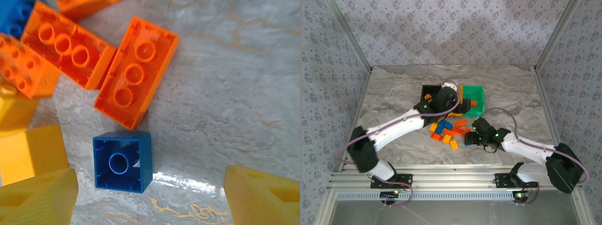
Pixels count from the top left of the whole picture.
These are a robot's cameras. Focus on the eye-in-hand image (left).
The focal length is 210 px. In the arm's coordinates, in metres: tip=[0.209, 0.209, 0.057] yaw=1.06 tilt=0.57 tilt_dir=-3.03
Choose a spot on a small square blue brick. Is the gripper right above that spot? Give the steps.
Small square blue brick: at (121, 162)
Where the gripper would land: (173, 154)
Error right in the image ≈ -0.031 m
Error up in the image ≈ -0.005 m
Image right, in the arm's axes = (cos(yaw), sin(yaw)) = (cos(1.06), sin(1.06)) = (0.489, 0.872)
Image up, in the arm's axes = (-sin(yaw), cos(yaw)) = (-0.872, 0.489)
Move = error right * image right + error up * image up = -0.031 * (0.489, 0.872) + (-0.005) * (-0.872, 0.489) = (-0.011, -0.029) m
Target = tip + move = (0.209, 0.209) + (-0.011, -0.029) = (0.198, 0.180) m
Length of the move = sqrt((-0.011)^2 + (-0.029)^2) = 0.031 m
Lined up (within 0.02 m)? 0.031 >= 0.02, so no
